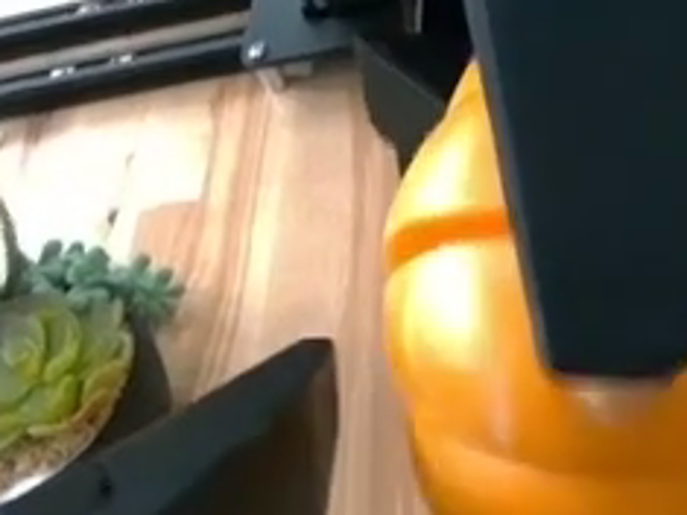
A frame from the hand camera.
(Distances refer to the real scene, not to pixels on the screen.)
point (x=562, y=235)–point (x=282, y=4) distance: 48.2 cm
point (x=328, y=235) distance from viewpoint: 45.6 cm
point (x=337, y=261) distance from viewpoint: 44.4 cm
